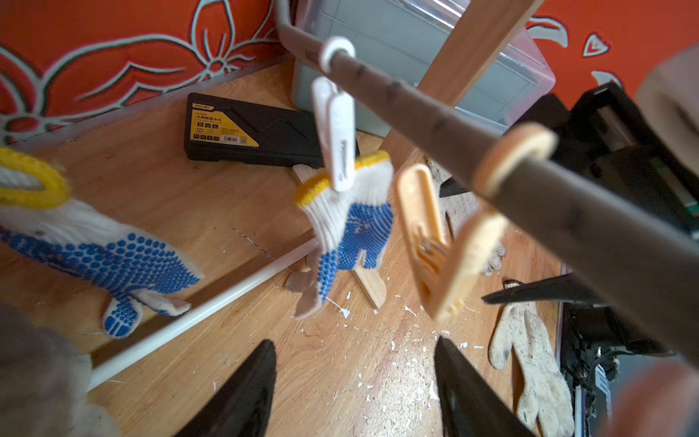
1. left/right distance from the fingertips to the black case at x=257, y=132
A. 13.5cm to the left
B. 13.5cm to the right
A
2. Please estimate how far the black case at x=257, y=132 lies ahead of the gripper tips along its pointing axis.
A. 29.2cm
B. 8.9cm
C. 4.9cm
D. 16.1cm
A
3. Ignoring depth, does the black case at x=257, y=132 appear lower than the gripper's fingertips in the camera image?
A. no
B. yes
A
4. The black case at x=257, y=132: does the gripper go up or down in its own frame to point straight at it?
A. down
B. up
B
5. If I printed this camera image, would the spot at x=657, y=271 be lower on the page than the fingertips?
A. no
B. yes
A
